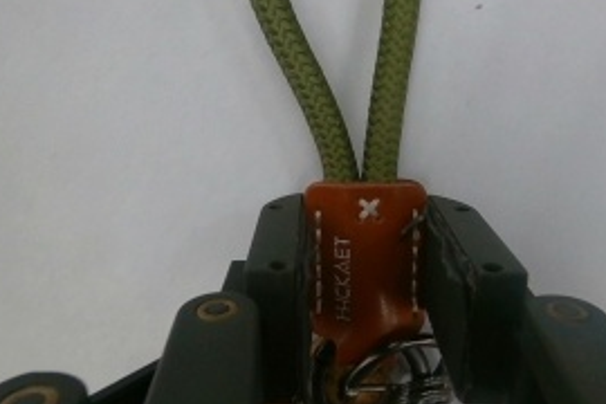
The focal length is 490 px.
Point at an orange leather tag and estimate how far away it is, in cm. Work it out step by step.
Location: (364, 216)
Edge pixels: (365, 182), (365, 355)
Apparent span = 355 - 182 = 173 px
Physical span ~ 3.2 cm
Depth = focal length * physical span / apparent span = 490 * 3.2 / 173 = 9.1 cm
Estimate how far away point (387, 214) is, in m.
0.086
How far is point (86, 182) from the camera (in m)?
0.110
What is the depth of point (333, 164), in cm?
9.0
